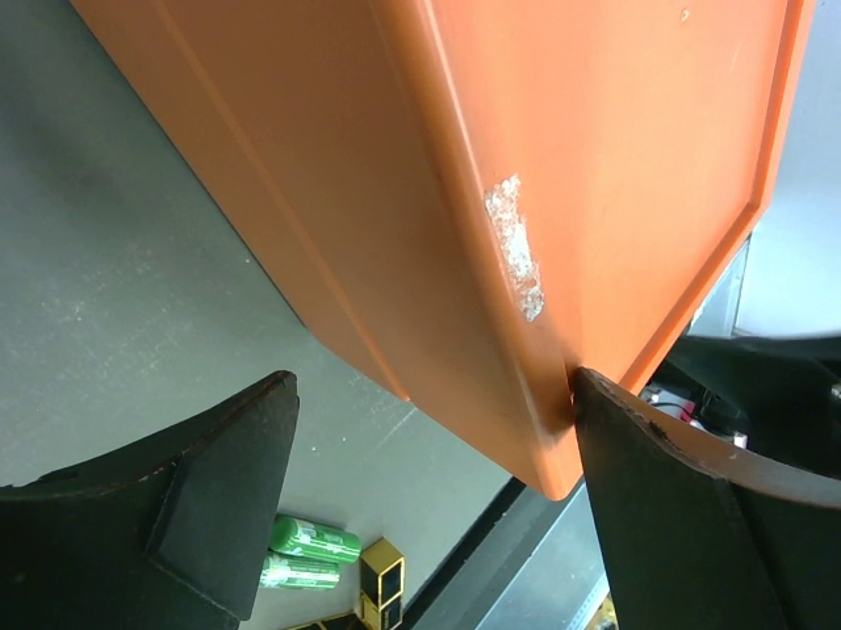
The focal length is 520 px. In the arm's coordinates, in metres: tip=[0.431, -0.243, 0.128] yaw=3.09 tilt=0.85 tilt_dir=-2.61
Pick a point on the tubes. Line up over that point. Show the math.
Tubes: pixel (308, 551)
Where the gripper would land: (430, 381)
Offset right in the image ≈ -0.001 m
Offset up in the image ≈ -0.164 m
Image right, in the arm's axes = (cos(yaw), sin(yaw)) = (cos(3.09), sin(3.09)) = (-0.999, 0.052)
Image up, in the arm's axes = (-sin(yaw), cos(yaw)) = (-0.052, -0.999)
Move = offset right × image right + offset up × image up = -0.001 × (-0.999, 0.052) + (-0.164) × (-0.052, -0.999) = (0.010, 0.164) m
Goal = tip + move = (0.431, -0.243) + (0.010, 0.164) = (0.441, -0.079) m
Distance to move = √(0.010² + 0.164²) = 0.164 m
Lined up before the move (within 0.02 m)? 0.164 ≥ 0.02, so no
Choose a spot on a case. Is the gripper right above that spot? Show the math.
Case: pixel (381, 578)
Where the gripper would land: (430, 381)
Offset right in the image ≈ 0.048 m (measured in the arm's xy plane; from this camera angle, the point appears left of the landing spot)
Offset up in the image ≈ -0.229 m
Image right, in the arm's axes = (cos(yaw), sin(yaw)) = (cos(3.09), sin(3.09)) = (-0.999, 0.052)
Image up, in the arm's axes = (-sin(yaw), cos(yaw)) = (-0.052, -0.999)
Move = offset right × image right + offset up × image up = 0.048 × (-0.999, 0.052) + (-0.229) × (-0.052, -0.999) = (-0.036, 0.231) m
Goal = tip + move = (0.431, -0.243) + (-0.036, 0.231) = (0.395, -0.012) m
Distance to move = √((-0.036)² + 0.231²) = 0.234 m
Lined up (within 0.02 m)? 0.234 ≥ 0.02, so no
